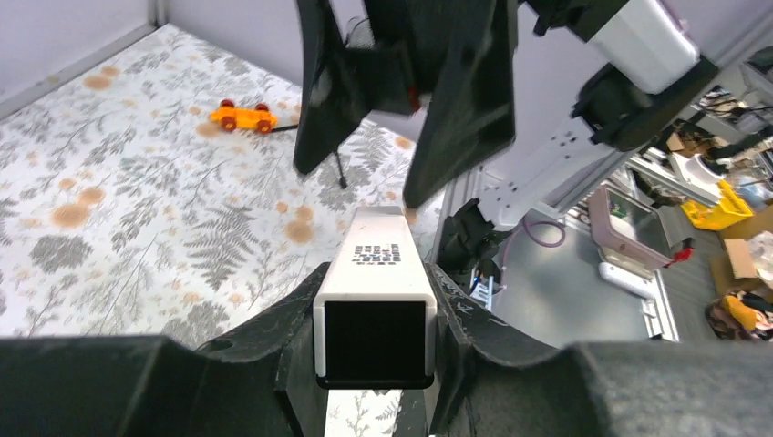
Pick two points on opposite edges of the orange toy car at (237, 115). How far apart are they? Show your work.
True size ~ 11.7 cm
Edge pixels: (212, 113), (277, 120)
Apparent size = sqrt((277 - 212)**2 + (120 - 113)**2) = 65 px
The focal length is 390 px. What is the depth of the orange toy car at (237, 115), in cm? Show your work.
Depth = focal length * true size / apparent size = 390 * 11.7 / 65 = 70.2 cm
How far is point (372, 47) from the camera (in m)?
0.251
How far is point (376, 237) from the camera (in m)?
0.150
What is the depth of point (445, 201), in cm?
83.5
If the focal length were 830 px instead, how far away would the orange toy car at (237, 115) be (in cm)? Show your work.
Depth = focal length * true size / apparent size = 830 * 11.7 / 65 = 149.4 cm
